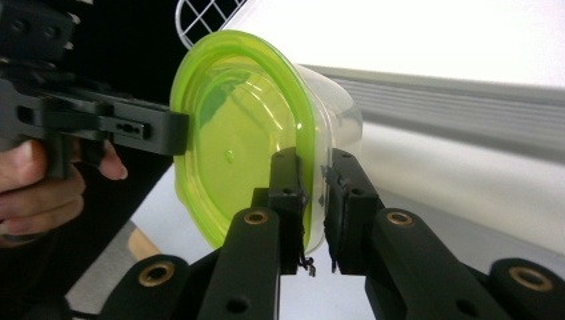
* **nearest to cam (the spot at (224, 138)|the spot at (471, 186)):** The spot at (224, 138)
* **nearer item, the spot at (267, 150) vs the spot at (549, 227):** The spot at (267, 150)
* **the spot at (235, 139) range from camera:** 0.15 m
